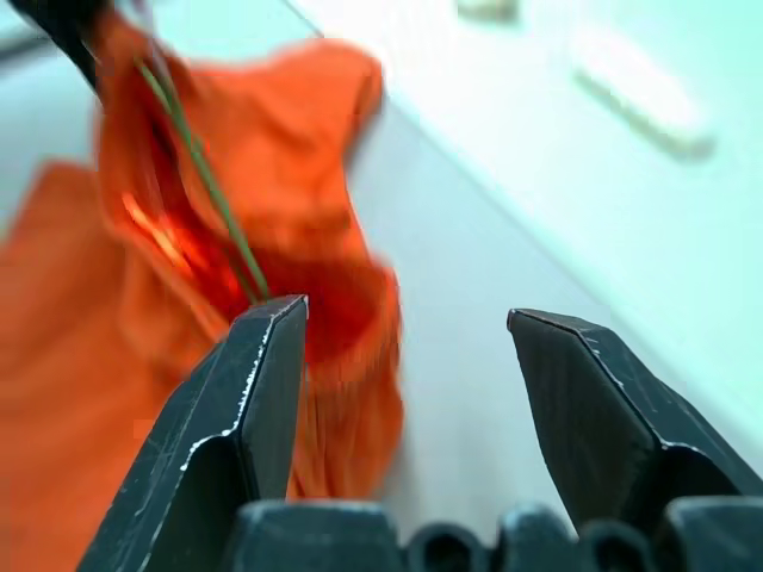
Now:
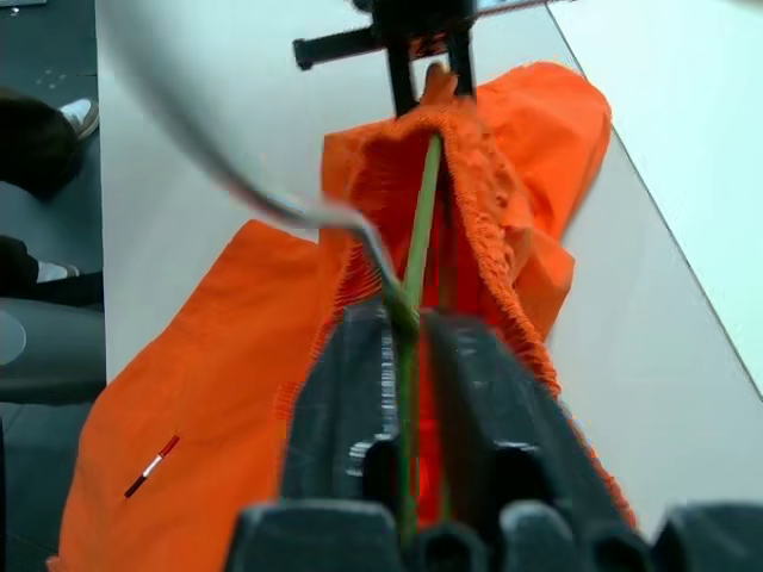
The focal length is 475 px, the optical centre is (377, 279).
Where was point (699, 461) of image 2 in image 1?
hidden
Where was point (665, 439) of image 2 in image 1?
hidden
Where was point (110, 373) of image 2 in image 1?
out of view
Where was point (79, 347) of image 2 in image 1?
out of view
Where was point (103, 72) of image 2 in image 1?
out of view
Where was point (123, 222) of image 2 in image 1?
out of view
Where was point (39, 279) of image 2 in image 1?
out of view
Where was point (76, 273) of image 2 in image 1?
out of view
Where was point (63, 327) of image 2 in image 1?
out of view
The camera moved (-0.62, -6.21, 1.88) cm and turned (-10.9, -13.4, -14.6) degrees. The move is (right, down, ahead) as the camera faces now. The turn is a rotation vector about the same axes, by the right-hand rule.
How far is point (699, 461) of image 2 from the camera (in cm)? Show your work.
In image 1: hidden, so can't triangulate
Estimated depth ≈ 26.6 cm
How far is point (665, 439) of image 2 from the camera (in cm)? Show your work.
In image 1: hidden, so can't triangulate
Estimated depth ≈ 26.9 cm
